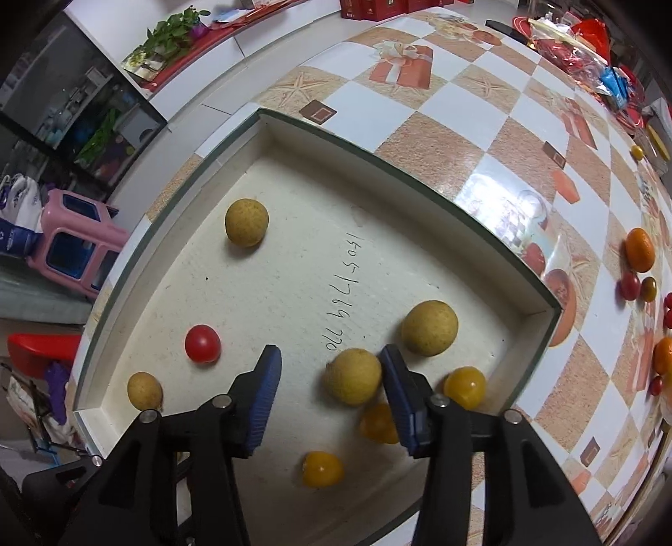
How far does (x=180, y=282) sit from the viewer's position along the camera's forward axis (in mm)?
153

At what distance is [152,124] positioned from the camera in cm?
87.4

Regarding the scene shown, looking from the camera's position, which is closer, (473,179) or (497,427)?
(497,427)

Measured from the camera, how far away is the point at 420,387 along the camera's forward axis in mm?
84

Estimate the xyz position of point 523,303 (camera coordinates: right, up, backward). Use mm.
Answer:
(104, -9, -111)

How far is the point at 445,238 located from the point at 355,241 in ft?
0.161

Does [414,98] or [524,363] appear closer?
[524,363]

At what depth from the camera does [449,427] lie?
2.39 inches

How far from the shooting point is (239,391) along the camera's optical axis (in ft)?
0.269

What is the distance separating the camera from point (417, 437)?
0.063m

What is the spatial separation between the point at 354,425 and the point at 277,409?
0.043 m

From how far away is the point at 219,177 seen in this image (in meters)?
0.148

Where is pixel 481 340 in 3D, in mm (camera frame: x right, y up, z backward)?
(82, -29, -121)

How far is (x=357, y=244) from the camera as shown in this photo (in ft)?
0.455

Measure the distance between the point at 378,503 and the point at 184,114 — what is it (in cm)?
156.1

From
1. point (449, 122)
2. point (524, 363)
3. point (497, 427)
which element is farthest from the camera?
point (449, 122)

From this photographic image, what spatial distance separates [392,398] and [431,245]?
8.4 cm
